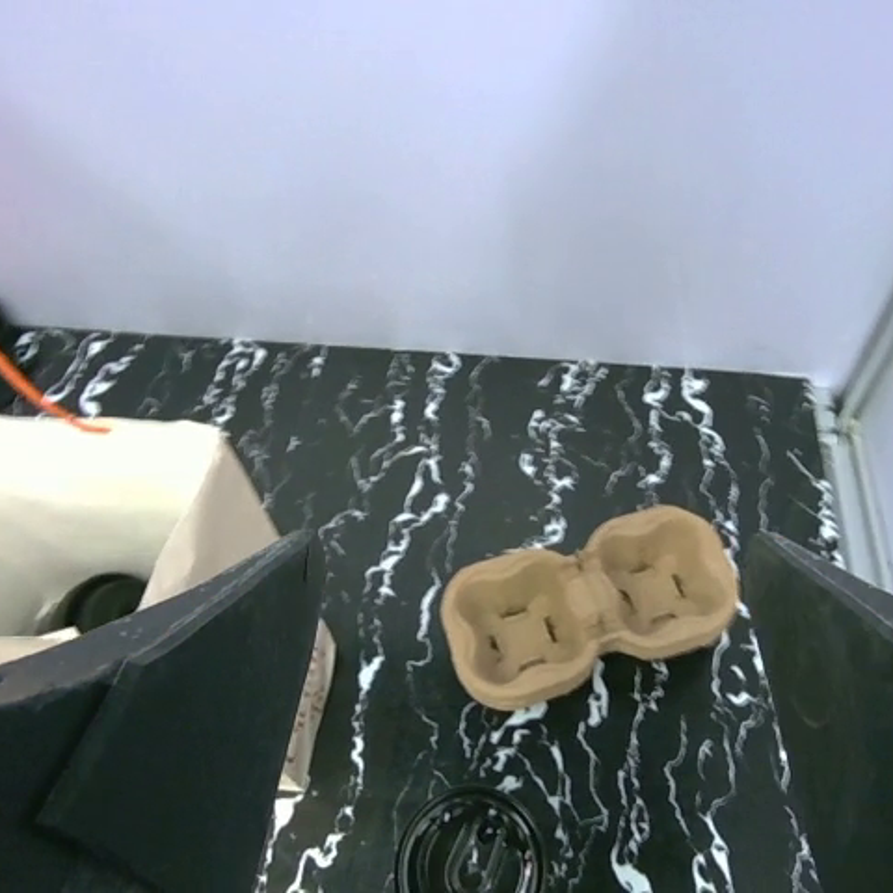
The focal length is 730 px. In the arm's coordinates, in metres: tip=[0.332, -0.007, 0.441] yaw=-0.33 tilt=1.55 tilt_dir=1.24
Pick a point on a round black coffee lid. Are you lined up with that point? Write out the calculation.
Round black coffee lid: pixel (469, 841)
Where the gripper would land if lowered straight down: (532, 861)
Gap right in the picture ~ -0.037 m
Gap up in the picture ~ 0.013 m
Picture right, in the arm's axes = (cos(yaw), sin(yaw)) = (cos(-0.33), sin(-0.33)) = (0.946, -0.324)
Picture up, in the arm's axes = (-sin(yaw), cos(yaw)) = (0.324, 0.946)
Move = gap right * picture right + gap up * picture up = -0.037 * (0.946, -0.324) + 0.013 * (0.324, 0.946) = (-0.031, 0.024) m
Target = tip + move = (0.332, -0.007) + (-0.031, 0.024) = (0.301, 0.017) m
Length of the move = sqrt((-0.031)**2 + 0.024**2) = 0.039 m
Lined up (within 0.02 m)? 0.039 >= 0.02, so no
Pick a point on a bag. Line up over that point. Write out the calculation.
Bag: pixel (53, 506)
Where the gripper would land if lowered straight down: (532, 861)
Gap right in the picture ~ -0.294 m
Gap up in the picture ~ 0.174 m
Picture right, in the arm's axes = (cos(yaw), sin(yaw)) = (cos(-0.33), sin(-0.33)) = (0.946, -0.324)
Picture up, in the arm's axes = (-sin(yaw), cos(yaw)) = (0.324, 0.946)
Move = gap right * picture right + gap up * picture up = -0.294 * (0.946, -0.324) + 0.174 * (0.324, 0.946) = (-0.222, 0.260) m
Target = tip + move = (0.332, -0.007) + (-0.222, 0.260) = (0.110, 0.253) m
Length of the move = sqrt((-0.222)**2 + 0.260**2) = 0.342 m
Lined up to begin with (within 0.02 m)? 0.342 >= 0.02, so no
